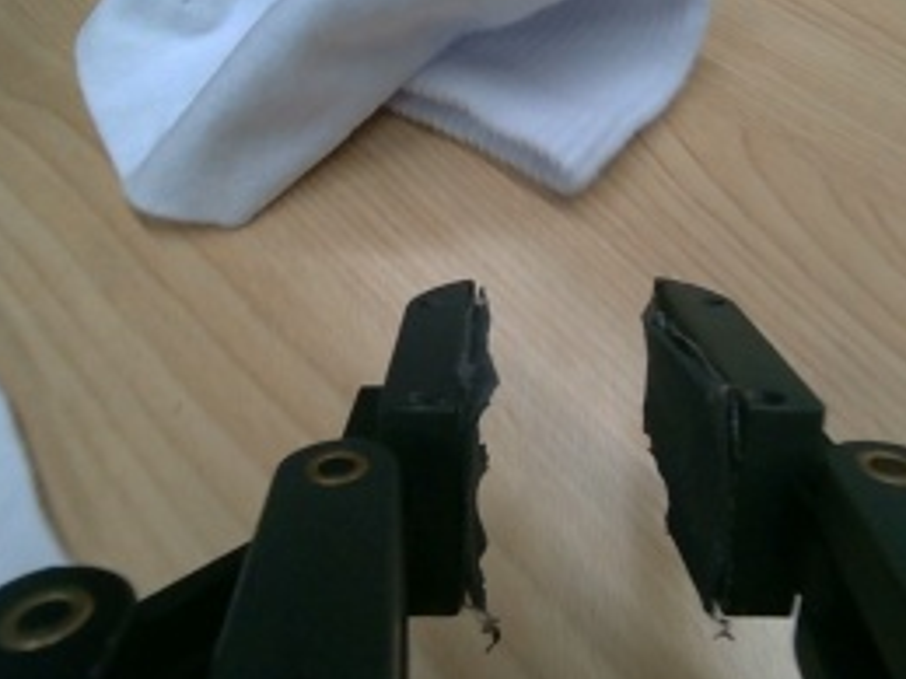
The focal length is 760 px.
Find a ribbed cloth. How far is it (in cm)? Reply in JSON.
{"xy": [491, 12], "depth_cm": 15.5}
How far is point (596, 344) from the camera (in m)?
0.151
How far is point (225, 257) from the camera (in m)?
0.175
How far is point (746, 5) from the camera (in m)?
0.188
